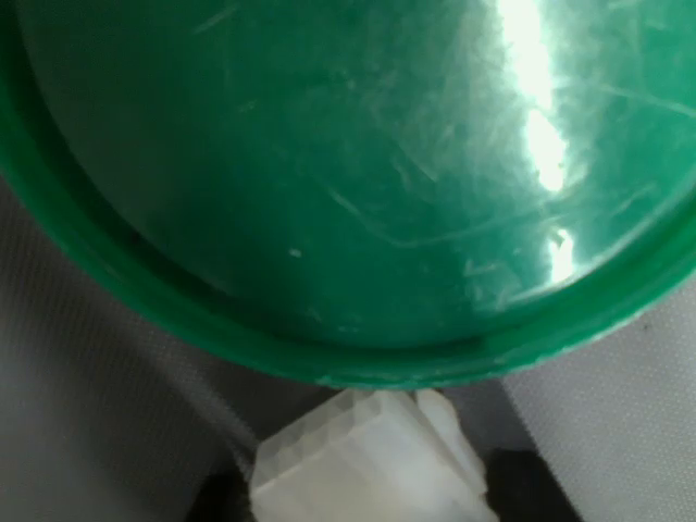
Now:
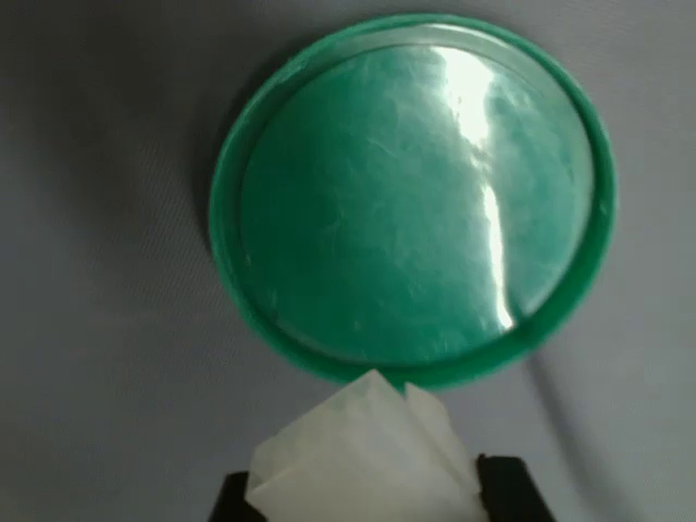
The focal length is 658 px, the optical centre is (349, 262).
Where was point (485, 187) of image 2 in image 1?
out of view
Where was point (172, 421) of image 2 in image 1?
out of view
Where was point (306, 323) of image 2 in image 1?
[193, 250]
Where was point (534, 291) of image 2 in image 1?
[662, 173]
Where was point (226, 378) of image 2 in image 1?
[62, 365]
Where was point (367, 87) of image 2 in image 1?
out of view
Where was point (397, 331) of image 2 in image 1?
[377, 264]
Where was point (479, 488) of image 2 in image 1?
on the gripper
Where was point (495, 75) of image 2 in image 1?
out of view
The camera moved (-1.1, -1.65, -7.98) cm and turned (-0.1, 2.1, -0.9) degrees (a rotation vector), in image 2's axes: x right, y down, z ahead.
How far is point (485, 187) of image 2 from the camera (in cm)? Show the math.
In image 1: out of view, so can't triangulate
Depth ≈ 14.4 cm
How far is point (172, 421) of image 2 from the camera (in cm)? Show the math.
In image 1: out of view, so can't triangulate
Depth ≈ 17.4 cm
